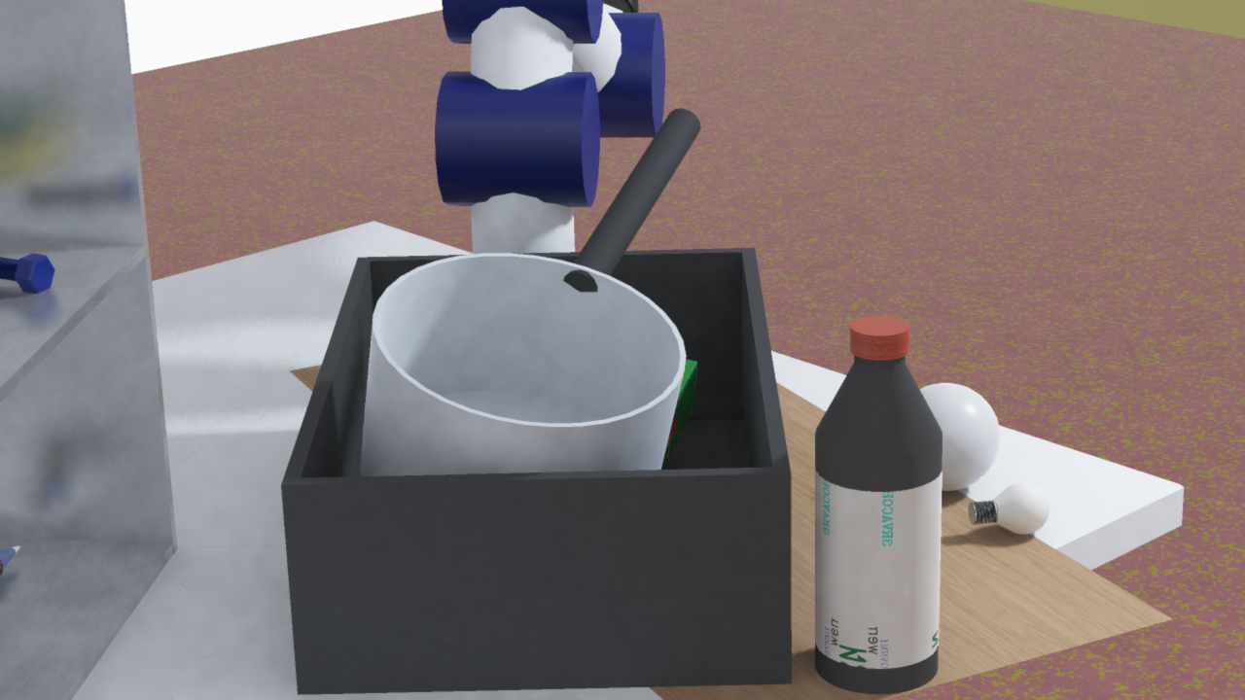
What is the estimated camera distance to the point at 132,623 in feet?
4.537

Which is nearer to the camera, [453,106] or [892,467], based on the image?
[892,467]

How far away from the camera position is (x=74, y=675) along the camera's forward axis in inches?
51.58

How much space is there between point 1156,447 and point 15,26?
2.783 metres

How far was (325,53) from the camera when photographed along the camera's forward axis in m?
6.597

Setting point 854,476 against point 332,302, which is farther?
point 332,302

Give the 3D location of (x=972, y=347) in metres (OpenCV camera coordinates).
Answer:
(0.613, -0.004, 4.320)

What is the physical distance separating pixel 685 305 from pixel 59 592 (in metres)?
0.450

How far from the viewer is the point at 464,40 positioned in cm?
166.7

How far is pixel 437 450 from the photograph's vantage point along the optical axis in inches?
50.32

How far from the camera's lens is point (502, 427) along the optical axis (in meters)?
1.257

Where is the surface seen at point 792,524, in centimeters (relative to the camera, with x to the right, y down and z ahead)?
(10.2, 10.5, 148.7)

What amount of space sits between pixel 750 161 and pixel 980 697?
2.531 meters

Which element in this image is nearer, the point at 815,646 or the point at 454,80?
the point at 815,646

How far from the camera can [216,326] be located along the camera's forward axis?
1.858 meters

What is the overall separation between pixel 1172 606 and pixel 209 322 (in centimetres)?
185.2

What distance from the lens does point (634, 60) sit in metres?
1.751
